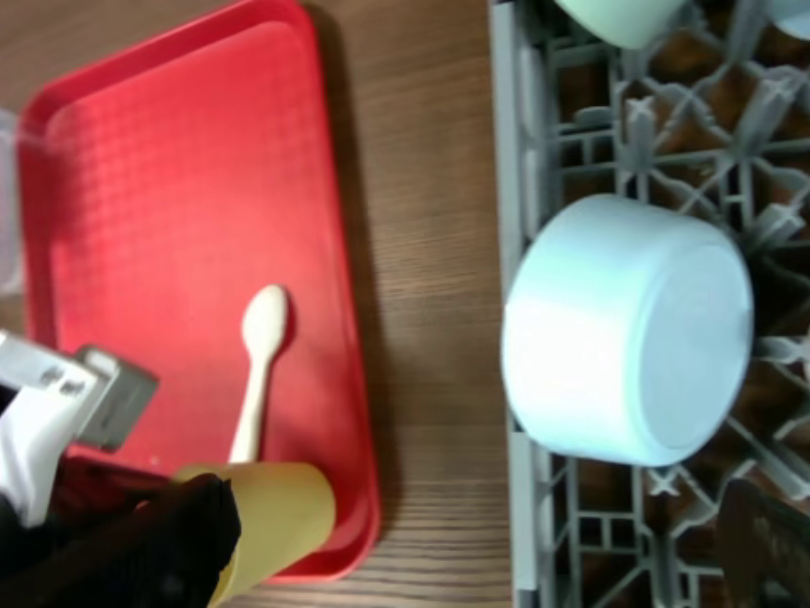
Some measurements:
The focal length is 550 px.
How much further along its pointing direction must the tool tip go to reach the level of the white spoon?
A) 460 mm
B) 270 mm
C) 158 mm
B
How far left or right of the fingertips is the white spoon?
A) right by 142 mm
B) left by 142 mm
B
